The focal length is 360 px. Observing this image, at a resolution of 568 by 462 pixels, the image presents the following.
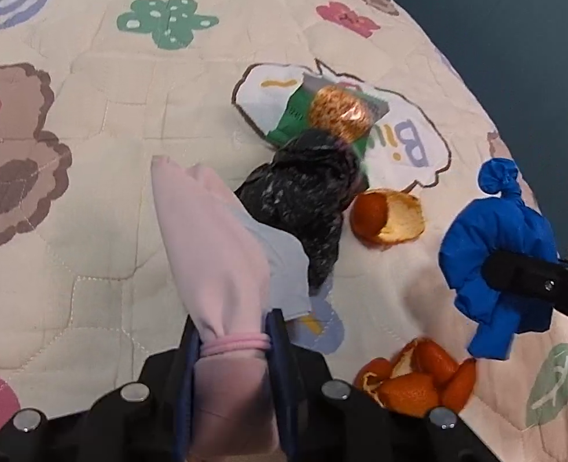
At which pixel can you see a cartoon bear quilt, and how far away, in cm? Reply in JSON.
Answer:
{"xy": [59, 295], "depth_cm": 15.1}

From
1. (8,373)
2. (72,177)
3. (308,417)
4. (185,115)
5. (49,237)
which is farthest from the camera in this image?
(185,115)

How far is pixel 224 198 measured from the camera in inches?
5.43

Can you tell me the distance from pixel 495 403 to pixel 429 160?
0.667ft

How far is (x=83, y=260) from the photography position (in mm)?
165

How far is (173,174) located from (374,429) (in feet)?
0.37

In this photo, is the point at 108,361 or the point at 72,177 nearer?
the point at 108,361

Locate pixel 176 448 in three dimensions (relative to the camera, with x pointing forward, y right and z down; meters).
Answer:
(0.063, -0.021, 0.047)

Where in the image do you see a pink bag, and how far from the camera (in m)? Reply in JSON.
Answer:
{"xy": [215, 248], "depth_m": 0.116}

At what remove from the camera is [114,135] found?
0.682ft

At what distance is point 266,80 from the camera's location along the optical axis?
275 millimetres

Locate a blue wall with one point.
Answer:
(551, 75)

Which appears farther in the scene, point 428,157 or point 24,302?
point 428,157

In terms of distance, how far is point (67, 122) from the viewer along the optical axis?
20.1 cm

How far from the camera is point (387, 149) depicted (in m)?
0.28

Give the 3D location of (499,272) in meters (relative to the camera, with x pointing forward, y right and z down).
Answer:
(0.153, 0.108, 0.020)

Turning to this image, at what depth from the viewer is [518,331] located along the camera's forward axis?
159 mm

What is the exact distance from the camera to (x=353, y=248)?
225mm

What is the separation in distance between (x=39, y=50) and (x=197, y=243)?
26.0 cm

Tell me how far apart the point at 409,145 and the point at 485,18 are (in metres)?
0.81

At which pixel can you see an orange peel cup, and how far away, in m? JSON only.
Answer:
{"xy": [388, 213], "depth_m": 0.211}
